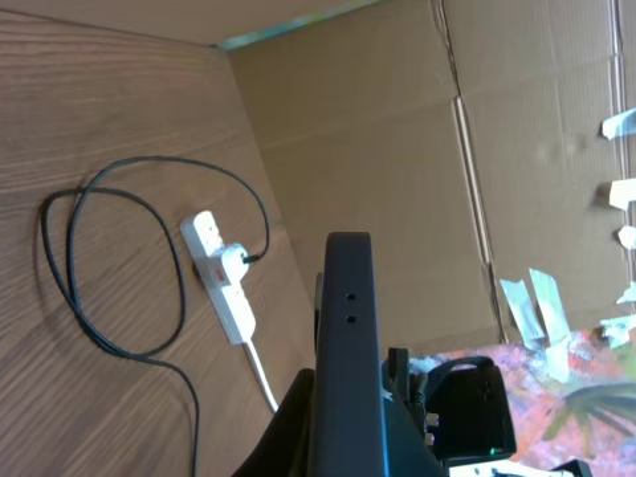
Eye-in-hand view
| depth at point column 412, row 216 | 37.7 inches |
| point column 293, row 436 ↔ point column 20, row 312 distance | 15.2 inches |
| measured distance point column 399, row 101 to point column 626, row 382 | 35.7 inches |
